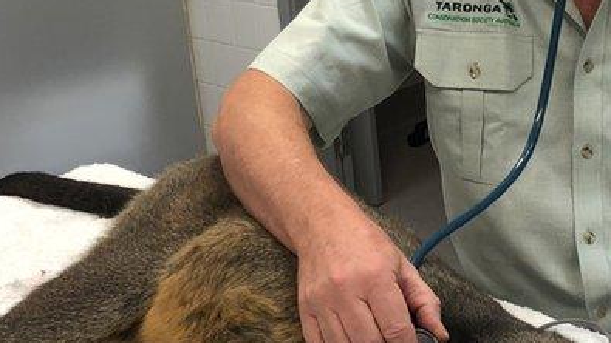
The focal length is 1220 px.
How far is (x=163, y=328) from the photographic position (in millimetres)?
1778

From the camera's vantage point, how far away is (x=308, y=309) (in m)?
1.52

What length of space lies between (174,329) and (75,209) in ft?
2.46

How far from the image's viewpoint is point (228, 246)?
1.77 metres

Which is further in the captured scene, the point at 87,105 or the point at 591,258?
the point at 87,105

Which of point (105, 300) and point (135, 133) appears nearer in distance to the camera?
point (105, 300)

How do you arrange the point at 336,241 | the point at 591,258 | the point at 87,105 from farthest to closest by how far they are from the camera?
the point at 87,105, the point at 591,258, the point at 336,241

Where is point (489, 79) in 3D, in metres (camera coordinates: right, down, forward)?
(0.29, -0.14, 1.89)

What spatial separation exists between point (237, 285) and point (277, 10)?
292 cm

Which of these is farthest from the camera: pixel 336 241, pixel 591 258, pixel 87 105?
pixel 87 105

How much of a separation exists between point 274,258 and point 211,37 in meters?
3.24

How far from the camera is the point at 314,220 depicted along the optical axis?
5.19 feet

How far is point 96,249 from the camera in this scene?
196cm

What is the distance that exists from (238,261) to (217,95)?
10.8 feet

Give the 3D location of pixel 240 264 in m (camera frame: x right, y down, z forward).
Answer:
(-0.09, 0.13, 1.74)

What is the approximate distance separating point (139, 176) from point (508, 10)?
1.01 metres

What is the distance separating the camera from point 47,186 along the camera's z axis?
8.20 feet

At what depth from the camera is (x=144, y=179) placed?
2.55 meters

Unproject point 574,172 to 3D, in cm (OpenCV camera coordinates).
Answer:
(41, 0, 183)

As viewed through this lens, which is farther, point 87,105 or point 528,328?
point 87,105

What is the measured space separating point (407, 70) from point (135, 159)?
2.91 metres

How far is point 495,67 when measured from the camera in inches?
74.1

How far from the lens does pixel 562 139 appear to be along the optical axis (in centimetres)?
185
